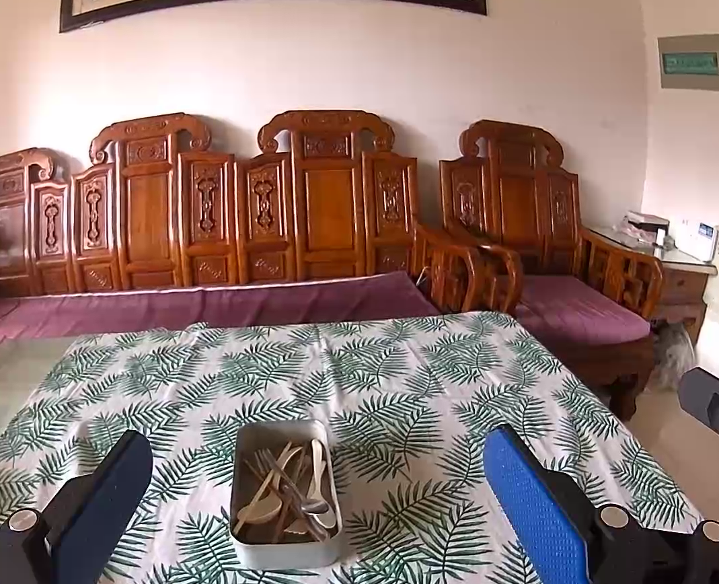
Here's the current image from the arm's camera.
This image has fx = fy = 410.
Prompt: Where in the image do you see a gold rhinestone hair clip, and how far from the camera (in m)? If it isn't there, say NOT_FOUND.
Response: NOT_FOUND

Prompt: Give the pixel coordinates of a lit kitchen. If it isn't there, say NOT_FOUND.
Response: NOT_FOUND

Prompt: Point to a tin, then give the depth in m. If it isn't there, say NOT_FOUND.
Response: (285, 551), 0.36 m

Prompt: Locate any utensils and estimate the distance from the camera (m). If it isn't there, say NOT_FOUND.
Response: (285, 490), 0.46 m

